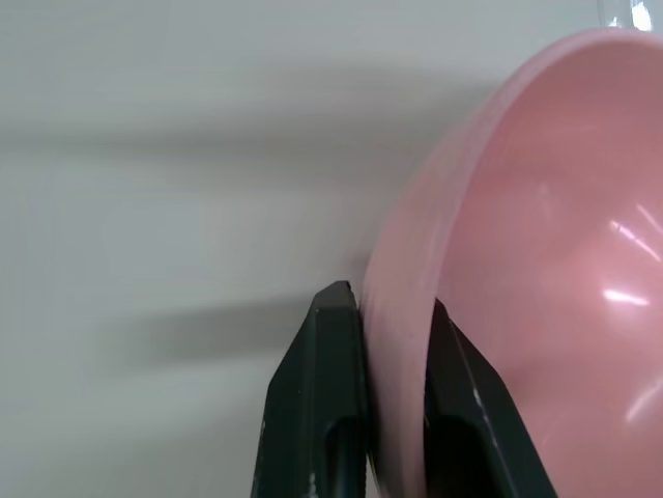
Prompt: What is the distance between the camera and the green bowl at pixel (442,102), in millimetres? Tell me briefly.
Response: I don't see any green bowl in this image.

Prompt: Find the depth of point (206,395). Use millimetres. Tell me briefly.
Response: The camera sees point (206,395) at a depth of 108mm.

Prompt: Checking: how far is the pink bowl at pixel (539,239) from my camera right now, in millimetres? Use a full sentence.
Response: From the viewpoint of this photo, the pink bowl at pixel (539,239) is 131mm away.

Prompt: how far away is point (647,225) from the camera in this shot
Use millimetres. Tell me briefly.
Response: In camera coordinates, point (647,225) has a depth of 135mm.

